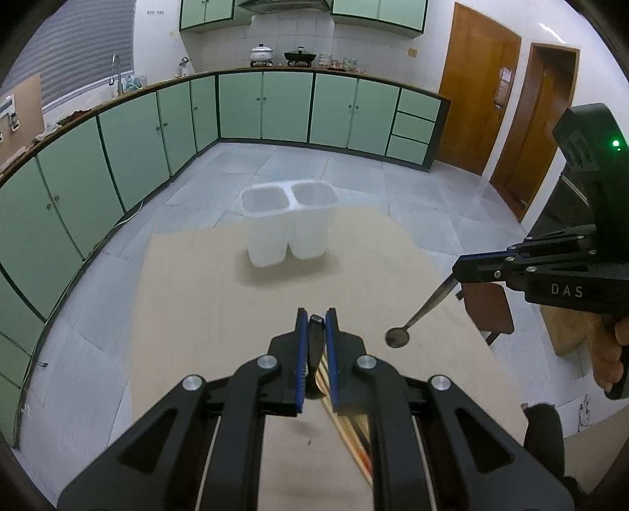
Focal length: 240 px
- the spot at 284,108 camera range: 1.88m
- lens-to-spot at 510,197 distance: 2.10m
- camera depth of the spot at 198,238: 0.45m
- nearer item, the spot at 274,126 vs the spot at 233,191: the spot at 233,191
